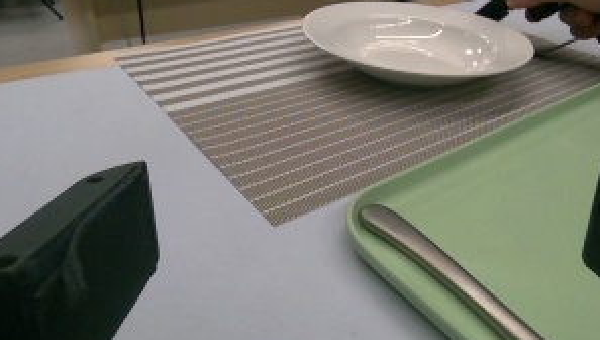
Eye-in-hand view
Distance of the spot at pixel (564, 116) from the lens? Tell me briefly.
=> About 13.4 in.
Distance of the spot at pixel (251, 243) from the lens? Tell me briefly.
=> About 8.8 in.
Distance of the spot at pixel (566, 144) from the lens? Tell me briefly.
=> About 12.0 in.
Distance of the spot at pixel (413, 120) from the lens? Tell me briefly.
=> About 13.3 in.
Distance of the spot at pixel (548, 245) from the lens? Tell me briefly.
=> About 8.7 in.
Distance of the spot at pixel (41, 187) from the lens? Tell me briefly.
=> About 10.2 in.
What's the distance to the spot at pixel (419, 296) from the camera position? Tell me briefly.
=> Somewhere near 7.1 in.
